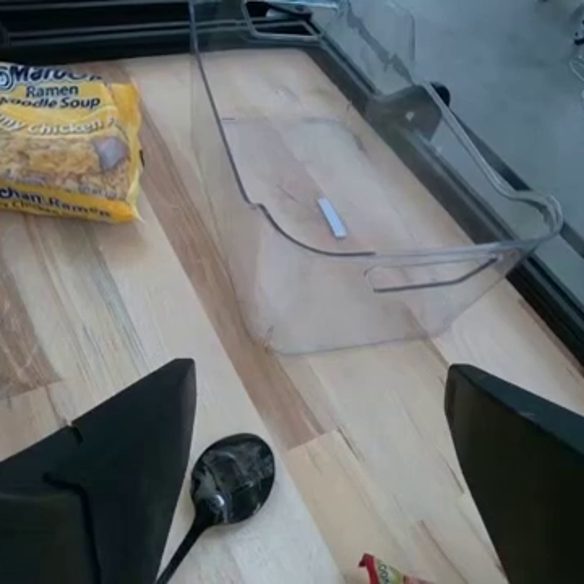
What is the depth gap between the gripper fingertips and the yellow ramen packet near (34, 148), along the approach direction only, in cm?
Approx. 23.5 cm.
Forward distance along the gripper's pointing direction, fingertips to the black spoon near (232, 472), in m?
Roughly 0.119 m.
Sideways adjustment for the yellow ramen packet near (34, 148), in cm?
My estimate is 15.8 cm left.
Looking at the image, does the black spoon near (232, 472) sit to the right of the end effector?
No.
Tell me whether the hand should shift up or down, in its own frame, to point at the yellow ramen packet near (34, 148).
Shift up.
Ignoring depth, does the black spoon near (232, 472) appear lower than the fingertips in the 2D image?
Yes.
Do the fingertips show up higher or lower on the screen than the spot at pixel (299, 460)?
In the photo, the fingertips appear higher than the spot at pixel (299, 460).
